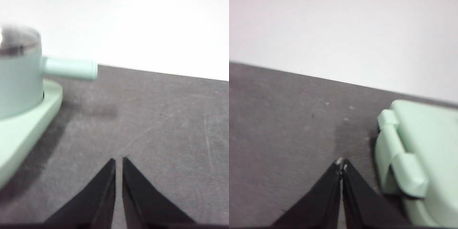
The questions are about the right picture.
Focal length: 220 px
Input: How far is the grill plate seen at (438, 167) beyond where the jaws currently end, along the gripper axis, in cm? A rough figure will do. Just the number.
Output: 10
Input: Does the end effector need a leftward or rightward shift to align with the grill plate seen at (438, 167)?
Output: right
